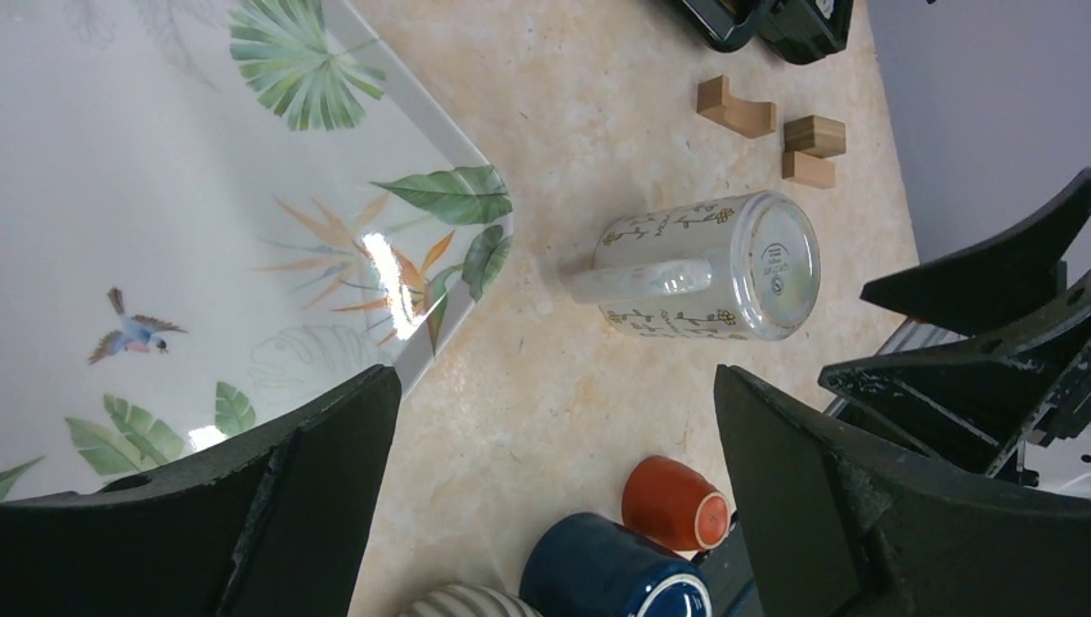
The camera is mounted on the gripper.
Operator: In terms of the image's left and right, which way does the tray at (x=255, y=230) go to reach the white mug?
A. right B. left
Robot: A
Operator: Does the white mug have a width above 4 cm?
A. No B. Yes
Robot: B
